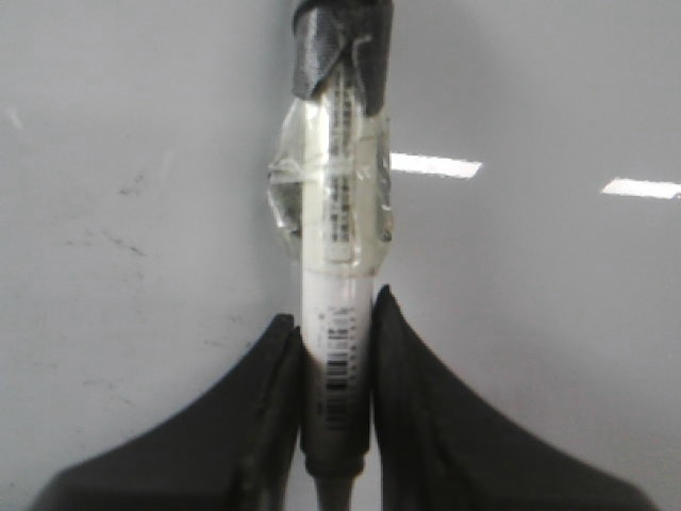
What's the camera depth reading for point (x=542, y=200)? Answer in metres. 0.146 m
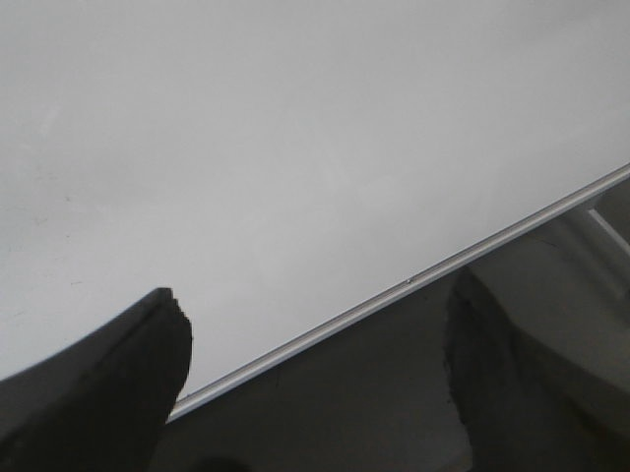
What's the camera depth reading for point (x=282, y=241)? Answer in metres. 0.426 m
